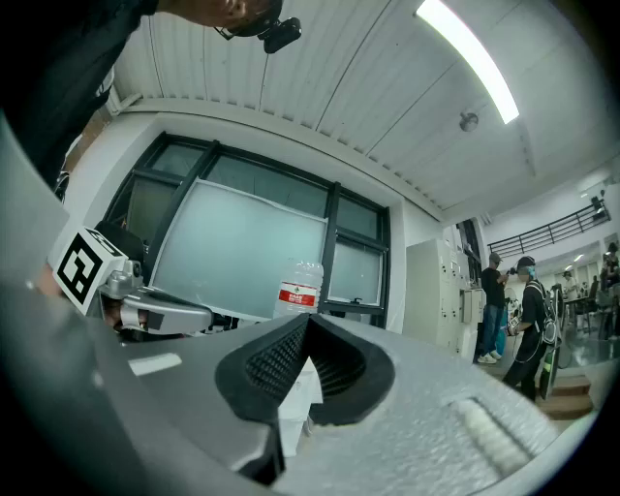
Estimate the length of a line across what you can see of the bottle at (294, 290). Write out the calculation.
Actual size ≈ 21.2 cm
Endpoints: (280, 287), (319, 295)
Size in the image = √((319 − 280)² + (295 − 287)²) = 40 px
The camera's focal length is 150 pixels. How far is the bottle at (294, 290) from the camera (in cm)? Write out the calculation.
Distance from the camera = focal length × actual size ÷ size in the image = 150 × 21.2 ÷ 40 = 79.5 cm
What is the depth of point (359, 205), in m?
2.086
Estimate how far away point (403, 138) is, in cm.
129.0
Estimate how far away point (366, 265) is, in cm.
177.6
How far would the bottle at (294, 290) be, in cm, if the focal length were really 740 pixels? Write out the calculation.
Distance from the camera = focal length × actual size ÷ size in the image = 740 × 21.2 ÷ 40 = 392.2 cm
